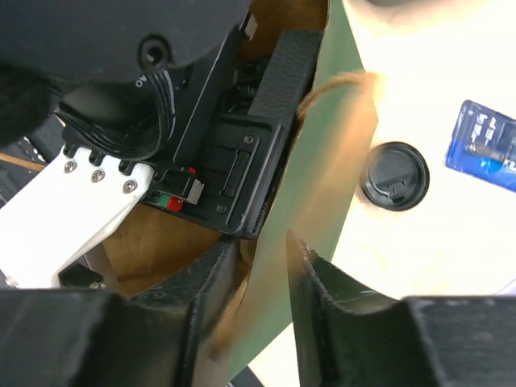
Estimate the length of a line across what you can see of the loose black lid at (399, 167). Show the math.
Real span ≈ 9.0 cm
Opposite edges: (384, 208), (408, 145)
Span in pixels = sqrt((408 - 384)^2 + (208 - 145)^2) = 67 px
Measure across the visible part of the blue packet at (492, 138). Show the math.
Real span ≈ 10.2 cm
Opposite edges: (478, 177), (501, 114)
Span in pixels = sqrt((501 - 478)^2 + (177 - 114)^2) = 67 px
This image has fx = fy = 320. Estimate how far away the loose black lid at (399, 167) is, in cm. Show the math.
Distance = focal length * real span / span in pixels = 320 * 9.0 / 67 = 43.0 cm
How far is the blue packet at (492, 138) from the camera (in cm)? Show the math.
Distance = focal length * real span / span in pixels = 320 * 10.2 / 67 = 48.7 cm
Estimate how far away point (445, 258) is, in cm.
48.4
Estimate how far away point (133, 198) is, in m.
0.12
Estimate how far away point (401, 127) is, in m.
0.45
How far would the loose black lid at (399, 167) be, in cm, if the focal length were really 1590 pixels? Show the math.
Distance = focal length * real span / span in pixels = 1590 * 9.0 / 67 = 213.6 cm
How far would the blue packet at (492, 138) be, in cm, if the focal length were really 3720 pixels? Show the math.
Distance = focal length * real span / span in pixels = 3720 * 10.2 / 67 = 566.3 cm
